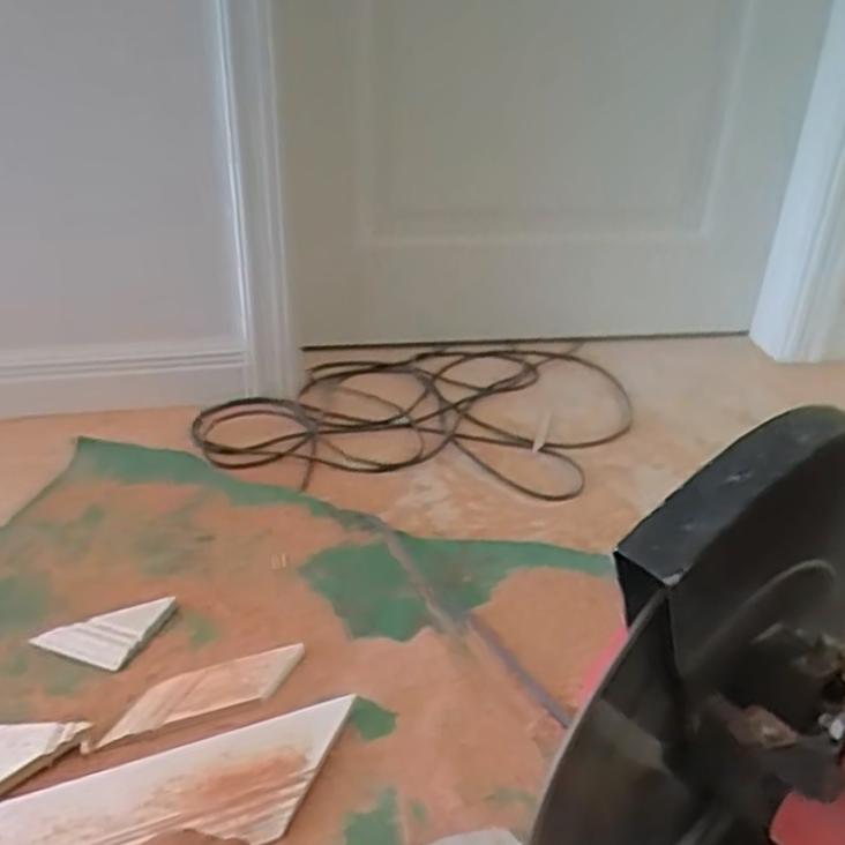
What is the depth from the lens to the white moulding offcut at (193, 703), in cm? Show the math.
Edge pixels: (82, 750), (304, 647)
Actual size parallel to the image plane ≈ 21.7 cm
Size in the image = √((304 - 82)² + (750 - 647)²) = 245 px
Focal length ≈ 830 px
Distance = focal length · actual size / size in the image = 830 · 21.7 / 245 = 73.5 cm
